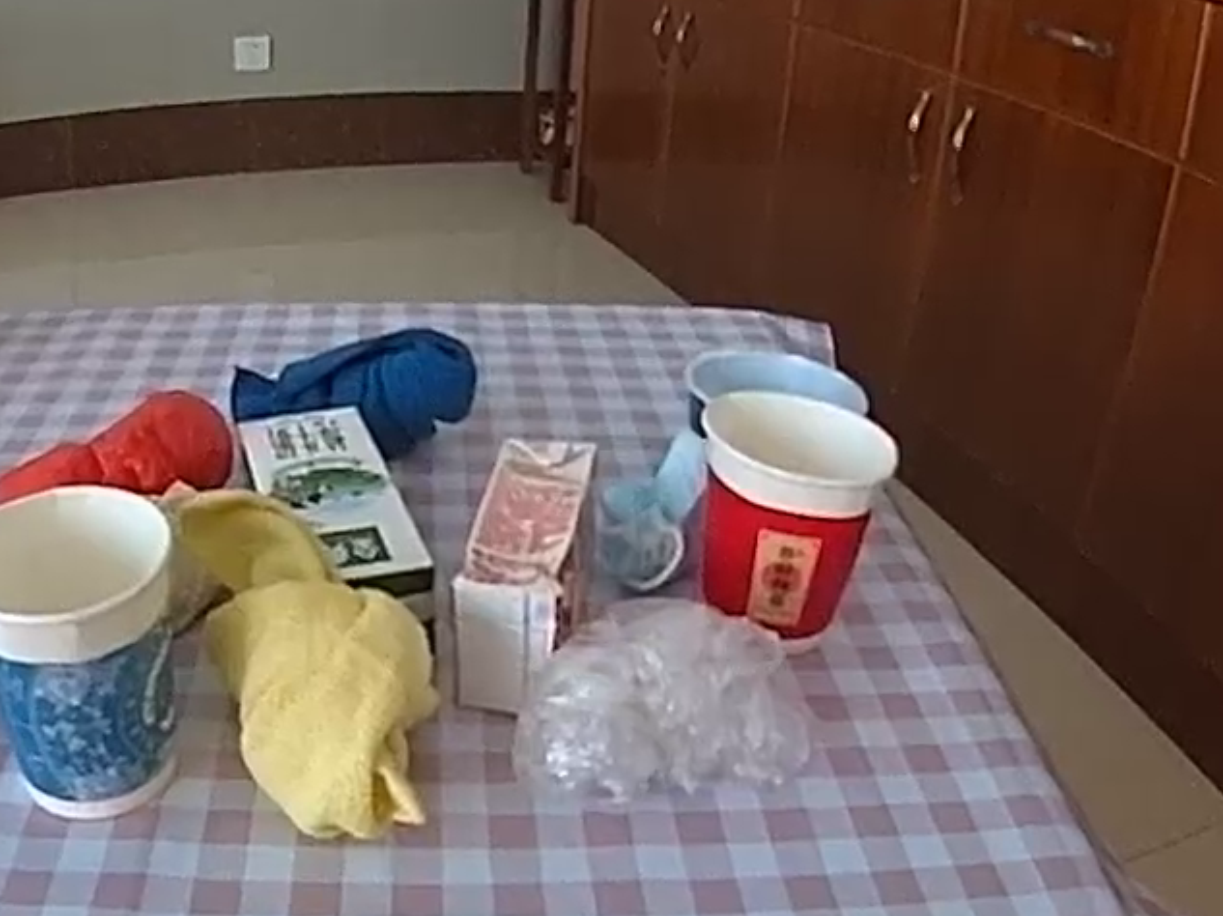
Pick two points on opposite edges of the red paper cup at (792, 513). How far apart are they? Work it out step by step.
True size ≈ 5.9 cm
Edges: (710, 479), (861, 542)
Size in the image = sqrt((861 - 710)^2 + (542 - 479)^2) = 164 px
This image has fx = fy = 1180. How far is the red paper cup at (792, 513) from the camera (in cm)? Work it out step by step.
Distance = focal length * true size / size in the image = 1180 * 5.9 / 164 = 42.5 cm
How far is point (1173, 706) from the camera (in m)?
1.076
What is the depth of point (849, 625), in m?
0.449
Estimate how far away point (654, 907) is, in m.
0.332
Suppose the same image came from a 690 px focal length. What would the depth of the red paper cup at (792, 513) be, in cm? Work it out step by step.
Distance = focal length * true size / size in the image = 690 * 5.9 / 164 = 24.8 cm
